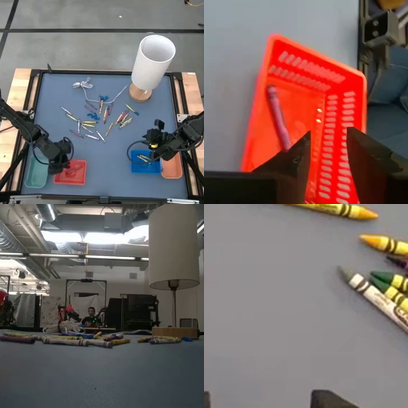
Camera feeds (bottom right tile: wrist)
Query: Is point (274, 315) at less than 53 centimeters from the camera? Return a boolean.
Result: true
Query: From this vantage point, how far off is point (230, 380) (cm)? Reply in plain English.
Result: In this image, the depth of point (230, 380) is roughly 26.5 centimeters.
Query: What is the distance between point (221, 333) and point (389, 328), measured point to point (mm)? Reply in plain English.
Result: The straight-line distance between point (221, 333) and point (389, 328) is 103 millimeters.
